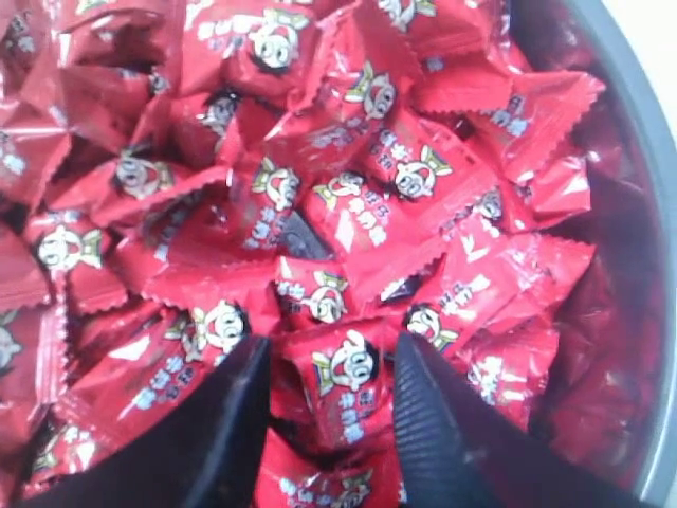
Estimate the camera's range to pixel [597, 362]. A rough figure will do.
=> ~14 centimeters
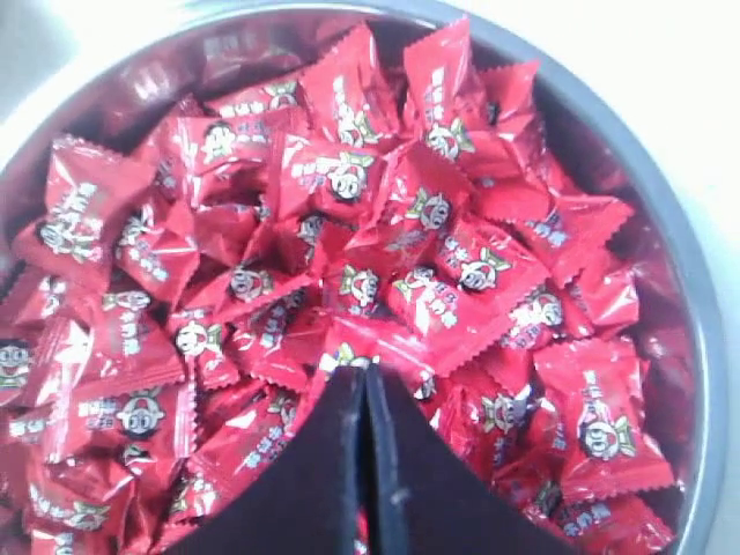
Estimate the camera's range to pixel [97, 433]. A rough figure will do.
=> ~16 centimeters
